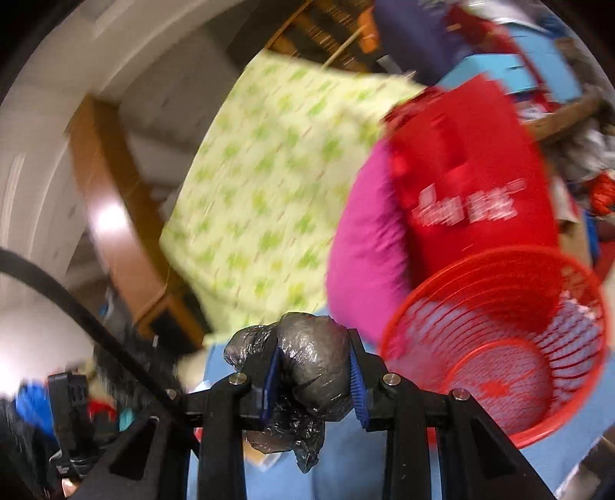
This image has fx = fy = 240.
<question>which one is more distant pixel 219,126 or the black bag located at 311,365</question>
<answer>Pixel 219,126</answer>
<question>which one is more distant pixel 183,161 or pixel 335,386</question>
<answer>Pixel 183,161</answer>
<question>which one is more distant pixel 190,223 or pixel 346,442</question>
<answer>Pixel 190,223</answer>
<question>which one is more distant pixel 246,239 or pixel 172,98</question>
<answer>Pixel 172,98</answer>
<question>Estimate the real-world distance between the black bag located at 311,365 and pixel 246,239.</question>
<answer>Approximately 113.6 centimetres</answer>
<question>Based on this photo, what's the distance between pixel 346,442 and pixel 190,223?</question>
<answer>Approximately 130.3 centimetres</answer>
